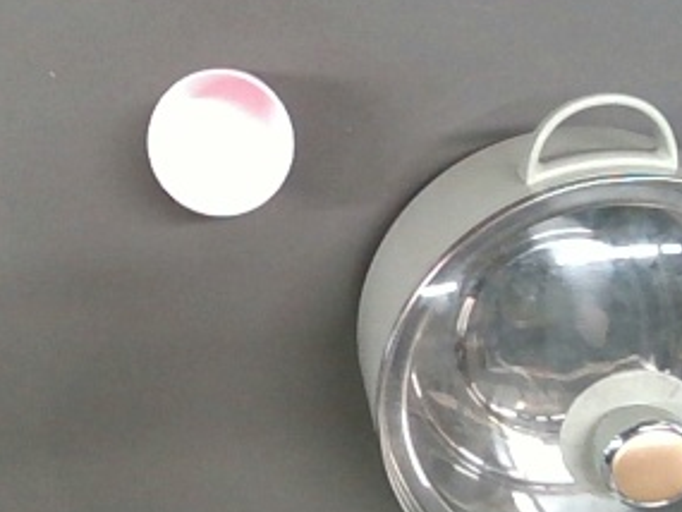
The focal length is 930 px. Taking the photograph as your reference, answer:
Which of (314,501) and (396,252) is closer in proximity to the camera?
(396,252)

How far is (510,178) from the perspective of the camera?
0.49m

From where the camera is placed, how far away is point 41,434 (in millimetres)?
614

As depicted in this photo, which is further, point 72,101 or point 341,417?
point 341,417

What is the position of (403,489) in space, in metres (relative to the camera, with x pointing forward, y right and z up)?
(0.503, 0.033, -0.126)

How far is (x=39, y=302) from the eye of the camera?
587mm

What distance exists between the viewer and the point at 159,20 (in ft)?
1.77

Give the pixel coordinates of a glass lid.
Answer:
(606, 407)

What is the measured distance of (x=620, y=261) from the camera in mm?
549

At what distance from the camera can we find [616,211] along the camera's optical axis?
51.7 centimetres

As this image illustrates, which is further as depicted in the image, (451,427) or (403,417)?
(451,427)

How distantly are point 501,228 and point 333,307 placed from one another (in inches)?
6.61

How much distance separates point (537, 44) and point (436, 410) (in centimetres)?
22.4

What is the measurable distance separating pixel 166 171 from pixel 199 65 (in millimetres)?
67

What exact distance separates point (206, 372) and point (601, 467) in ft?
0.88

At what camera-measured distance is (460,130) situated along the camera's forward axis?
56.9 cm

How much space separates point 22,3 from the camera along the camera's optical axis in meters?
0.53

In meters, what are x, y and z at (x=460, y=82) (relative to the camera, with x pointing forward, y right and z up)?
(0.561, 0.070, 0.103)
